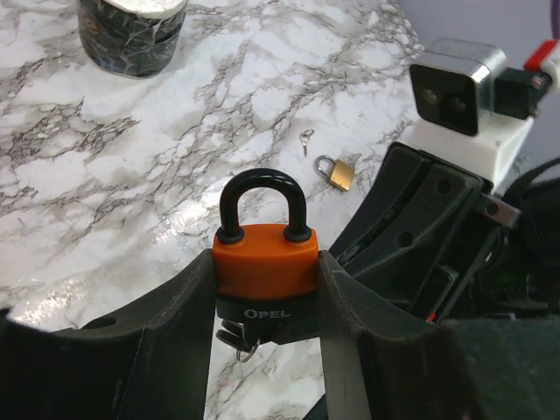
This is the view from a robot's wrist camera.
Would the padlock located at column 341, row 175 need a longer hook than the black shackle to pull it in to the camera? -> Yes
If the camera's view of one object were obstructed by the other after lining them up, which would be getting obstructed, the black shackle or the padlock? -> The padlock
